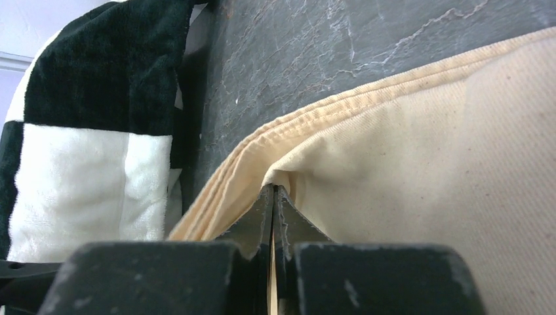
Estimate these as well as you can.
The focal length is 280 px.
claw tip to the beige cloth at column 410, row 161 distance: 69 millimeters
